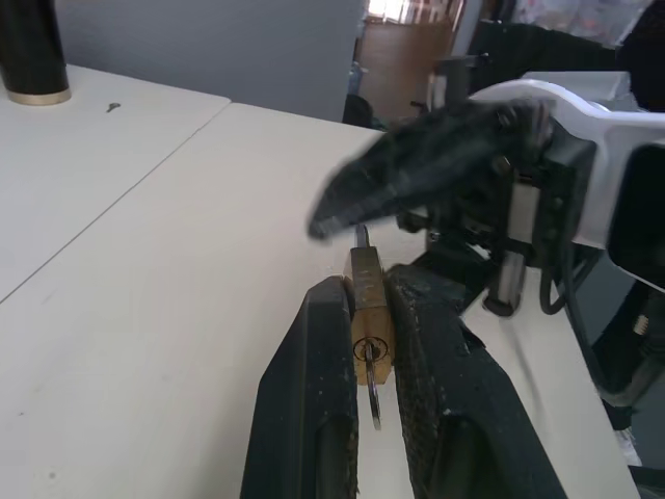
Q1. Okay, the brass padlock near [369, 313] versus the spot at [464, 157]: which one's closer to the camera?
A1. brass padlock near [369, 313]

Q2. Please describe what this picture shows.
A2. A dark gripper holds a brass padlock with a key in it above a white table, while another dark robotic gripper is positioned nearby.

Q3. Can you tell me whether the spot at [38, 113] or the spot at [523, 84] is closer to the camera?
A3. spot at [523, 84]

Q4. what depth is the spot at [54, 472] at
[inches] Leave out the unit.
A4. 7.2

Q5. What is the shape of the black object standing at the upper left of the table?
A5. The black object is cylindrical.

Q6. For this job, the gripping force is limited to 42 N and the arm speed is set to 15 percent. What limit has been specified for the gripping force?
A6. The gripping force is limited to 42 N.

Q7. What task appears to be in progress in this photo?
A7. Handling a padlock with a key

